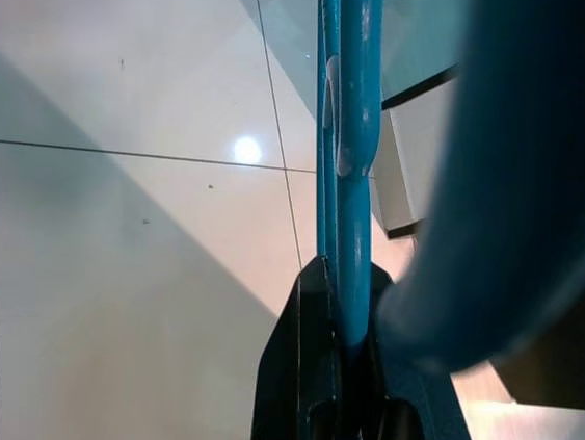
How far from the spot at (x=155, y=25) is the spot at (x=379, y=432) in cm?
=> 92.3
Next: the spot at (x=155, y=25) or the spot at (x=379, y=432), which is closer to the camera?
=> spot at (x=379, y=432)
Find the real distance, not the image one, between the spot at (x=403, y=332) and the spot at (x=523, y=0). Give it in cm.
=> 4.4
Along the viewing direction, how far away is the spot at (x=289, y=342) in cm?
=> 7.2
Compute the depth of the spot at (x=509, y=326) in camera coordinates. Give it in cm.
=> 5.6
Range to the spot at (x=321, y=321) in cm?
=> 7.5
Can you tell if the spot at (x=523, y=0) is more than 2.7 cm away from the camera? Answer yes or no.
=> yes
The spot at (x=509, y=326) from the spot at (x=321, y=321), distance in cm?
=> 3.0
